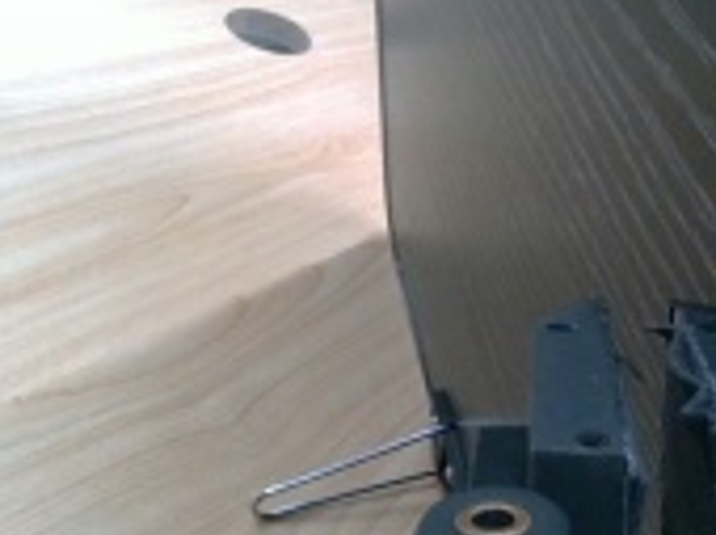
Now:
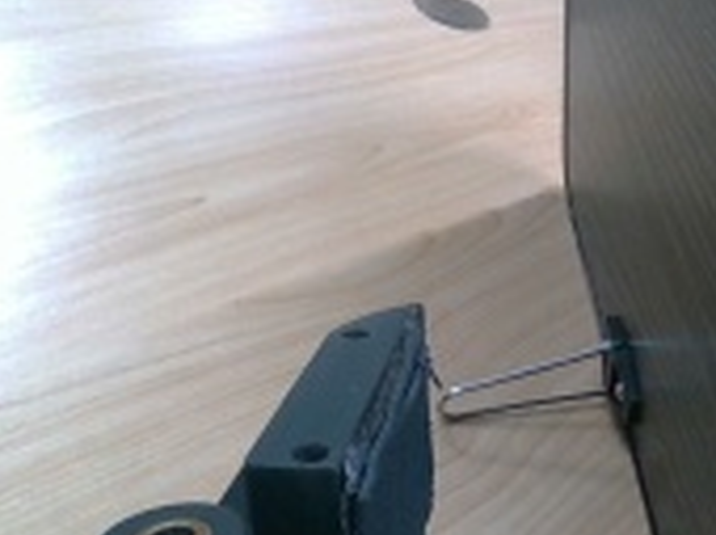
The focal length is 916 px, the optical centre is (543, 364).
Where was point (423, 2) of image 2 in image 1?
[236, 21]
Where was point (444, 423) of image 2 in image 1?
[260, 524]
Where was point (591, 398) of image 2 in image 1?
[420, 479]
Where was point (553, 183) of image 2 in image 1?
[378, 229]
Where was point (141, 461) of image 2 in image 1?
out of view
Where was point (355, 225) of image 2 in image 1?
[158, 294]
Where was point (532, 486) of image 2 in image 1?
out of view
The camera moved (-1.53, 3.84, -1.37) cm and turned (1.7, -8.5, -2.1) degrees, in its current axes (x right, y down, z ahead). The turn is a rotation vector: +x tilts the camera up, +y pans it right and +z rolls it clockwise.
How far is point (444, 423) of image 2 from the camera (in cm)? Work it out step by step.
Same point in image 1: (260, 524)
Lens distortion: small
Without the rotation = (260, 524) rotated by (-1.7, 8.5, 2.1) degrees = (396, 538)
Shift in y = 538 - 423 = 115 px
Pixels from centre = 538 - 364 = 174 px
Depth = (focal length * move down - pixels from centre * move ahead) / shift = (916 * 3.84 - 174 * (-1.37)) / 115 = (3517.44 - (-238.38)) / 115 = 3755.82 / 115 = 32.7 cm
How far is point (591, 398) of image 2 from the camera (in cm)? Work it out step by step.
Same point in image 1: (420, 479)
Lens distortion: small
Without the rotation = (420, 479) rotated by (-1.7, 8.5, 2.1) degrees = (552, 503)
Shift in y = 503 - 398 = 105 px
Pixels from centre = 503 - 364 = 139 px
Depth = (focal length * move down - pixels from centre * move ahead) / shift = (916 * 3.84 - 139 * (-1.37)) / 105 = (3517.44 - (-190.43)) / 105 = 3707.87 / 105 = 35.3 cm
